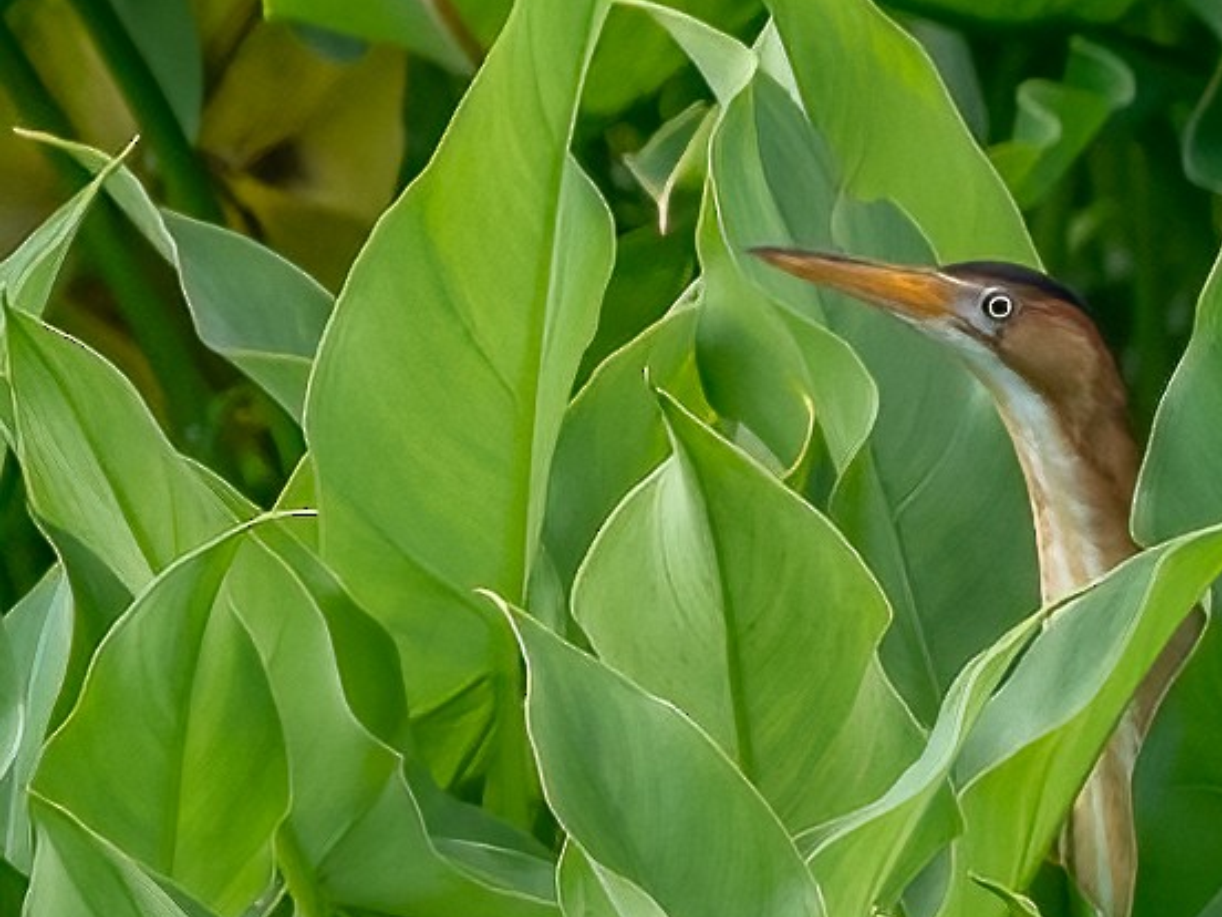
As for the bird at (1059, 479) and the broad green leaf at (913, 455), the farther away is the bird.
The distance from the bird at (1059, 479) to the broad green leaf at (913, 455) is 15.8 cm.
